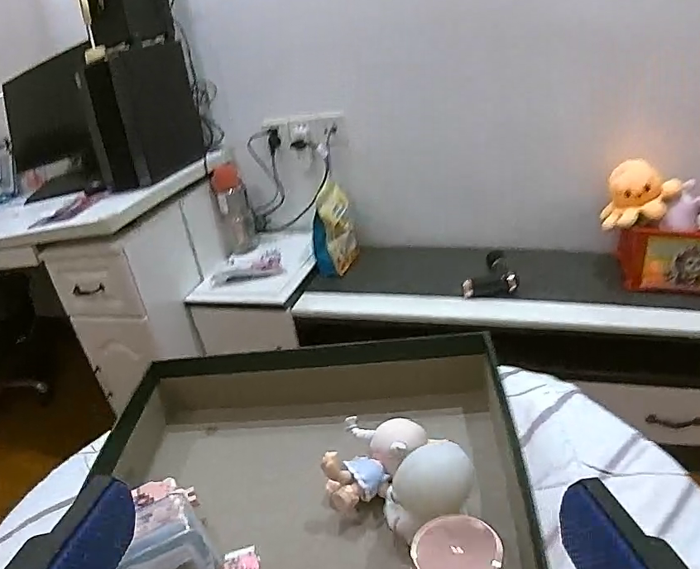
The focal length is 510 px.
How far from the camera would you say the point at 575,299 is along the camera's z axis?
107.4cm

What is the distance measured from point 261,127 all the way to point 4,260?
2.751 ft

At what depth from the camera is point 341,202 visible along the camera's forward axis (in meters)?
1.37

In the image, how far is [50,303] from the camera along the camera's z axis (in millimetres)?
2119

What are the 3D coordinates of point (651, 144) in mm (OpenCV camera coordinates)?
(761, -375, 1104)

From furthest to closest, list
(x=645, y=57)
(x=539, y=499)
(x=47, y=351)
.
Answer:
(x=47, y=351) → (x=645, y=57) → (x=539, y=499)

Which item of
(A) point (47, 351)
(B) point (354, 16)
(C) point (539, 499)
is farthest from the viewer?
(A) point (47, 351)

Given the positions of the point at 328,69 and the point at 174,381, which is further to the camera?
the point at 328,69

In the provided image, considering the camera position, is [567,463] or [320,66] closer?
[567,463]

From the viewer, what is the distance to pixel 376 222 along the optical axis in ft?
4.77

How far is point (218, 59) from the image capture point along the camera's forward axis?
1354mm

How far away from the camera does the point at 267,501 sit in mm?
327

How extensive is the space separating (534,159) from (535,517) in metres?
1.16

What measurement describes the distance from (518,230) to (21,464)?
5.695 feet

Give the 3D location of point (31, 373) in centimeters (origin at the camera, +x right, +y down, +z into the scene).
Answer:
(-133.3, 34.0, 181.9)

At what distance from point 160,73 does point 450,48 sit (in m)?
0.75

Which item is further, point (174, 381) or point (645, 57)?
point (645, 57)

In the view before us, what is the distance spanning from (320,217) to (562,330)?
641 millimetres

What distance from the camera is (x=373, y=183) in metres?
1.40

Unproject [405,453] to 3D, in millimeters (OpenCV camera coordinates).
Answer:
(35, 104, 304)

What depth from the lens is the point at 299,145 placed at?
4.599ft

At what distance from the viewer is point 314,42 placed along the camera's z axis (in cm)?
125.7

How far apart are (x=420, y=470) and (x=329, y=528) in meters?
0.09
